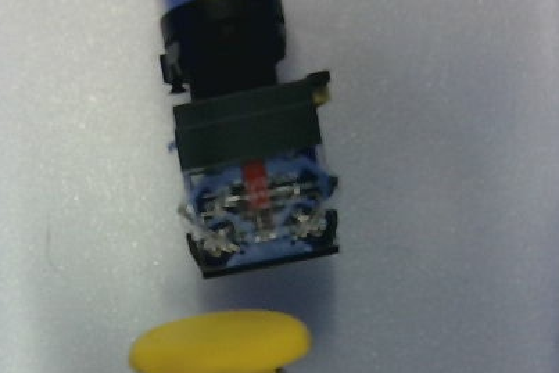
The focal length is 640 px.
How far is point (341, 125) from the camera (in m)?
0.172
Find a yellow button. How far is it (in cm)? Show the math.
Pixel: (230, 345)
Edges: (132, 348), (308, 348)
Size in the image = 308 - 132 = 176 px
True size ≈ 3.9 cm
Depth = focal length × true size / size in the image = 640 × 3.9 / 176 = 14.2 cm
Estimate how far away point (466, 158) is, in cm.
17.2
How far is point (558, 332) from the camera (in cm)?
17.4
